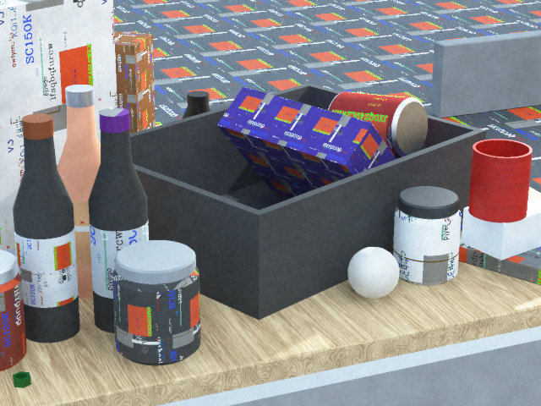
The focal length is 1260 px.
Operator: whether the spot at pixel (430,109) is farther from the viewer than the ball seen at (373,272)
Return a boolean.
Robot: True
Operator: camera to the box seen at (300,142) distance pls
No need to be exact.
Robot: Around 1.5 m
Operator: Which has more distance from the camera: the bottle seen at (46,238) or the spot at pixel (437,61)?
Robot: The spot at pixel (437,61)
